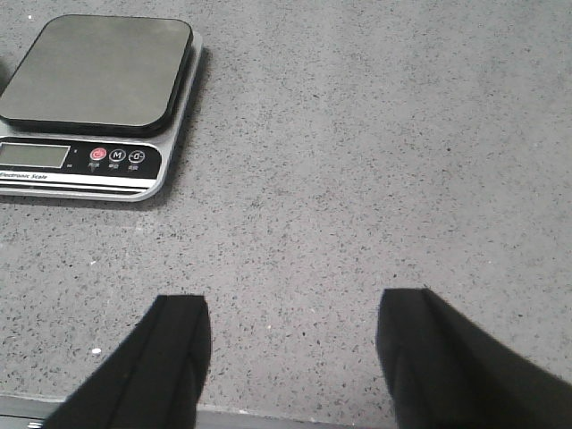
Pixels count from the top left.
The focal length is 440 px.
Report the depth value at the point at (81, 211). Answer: 33.0 cm
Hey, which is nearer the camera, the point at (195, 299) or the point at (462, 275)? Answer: the point at (195, 299)
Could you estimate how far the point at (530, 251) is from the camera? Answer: 31.5 cm
